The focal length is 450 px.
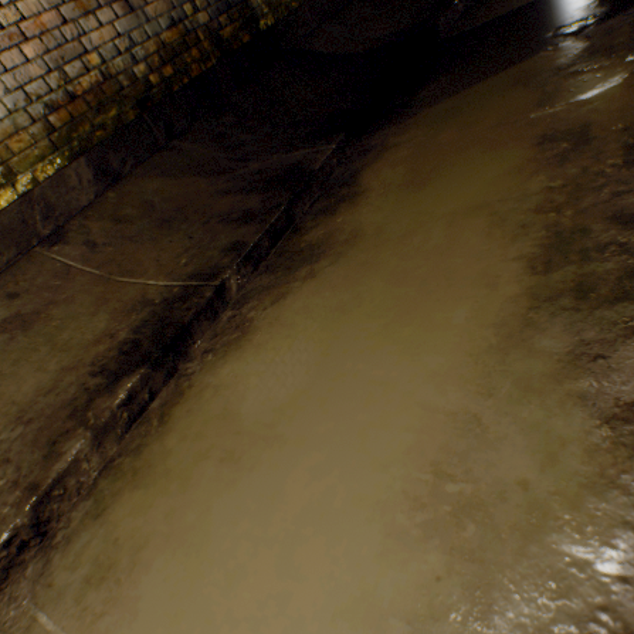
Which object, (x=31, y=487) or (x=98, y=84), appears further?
(x=98, y=84)

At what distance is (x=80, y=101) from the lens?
120 inches

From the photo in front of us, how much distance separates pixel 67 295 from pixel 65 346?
39cm

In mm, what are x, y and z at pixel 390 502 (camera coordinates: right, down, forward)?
(170, 423, 1026)

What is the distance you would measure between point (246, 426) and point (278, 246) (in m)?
1.15

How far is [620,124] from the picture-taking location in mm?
1709

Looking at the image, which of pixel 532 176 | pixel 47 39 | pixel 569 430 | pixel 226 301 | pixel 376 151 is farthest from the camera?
pixel 47 39

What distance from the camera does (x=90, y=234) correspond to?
108 inches

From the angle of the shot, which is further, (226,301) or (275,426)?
(226,301)

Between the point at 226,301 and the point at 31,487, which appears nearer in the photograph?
the point at 31,487

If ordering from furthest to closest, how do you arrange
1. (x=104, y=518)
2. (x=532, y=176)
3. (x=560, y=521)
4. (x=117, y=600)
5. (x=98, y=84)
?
(x=98, y=84)
(x=532, y=176)
(x=104, y=518)
(x=117, y=600)
(x=560, y=521)

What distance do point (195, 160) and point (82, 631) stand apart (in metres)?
2.78

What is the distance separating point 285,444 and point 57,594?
76 centimetres

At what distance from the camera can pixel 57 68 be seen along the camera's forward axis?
2953 mm

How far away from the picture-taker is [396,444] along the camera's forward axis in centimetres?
113

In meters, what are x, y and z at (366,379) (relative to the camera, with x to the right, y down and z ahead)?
(0.15, 0.19, 1.35)

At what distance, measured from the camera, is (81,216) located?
9.30 feet

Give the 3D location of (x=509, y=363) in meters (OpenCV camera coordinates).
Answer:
(0.50, 0.12, 1.15)

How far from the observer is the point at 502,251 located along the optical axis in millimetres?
1483

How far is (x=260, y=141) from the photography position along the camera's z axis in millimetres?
3311

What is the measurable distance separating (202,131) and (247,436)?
277cm

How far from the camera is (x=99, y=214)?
2846 mm

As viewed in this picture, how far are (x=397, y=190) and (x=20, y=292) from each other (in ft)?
6.62
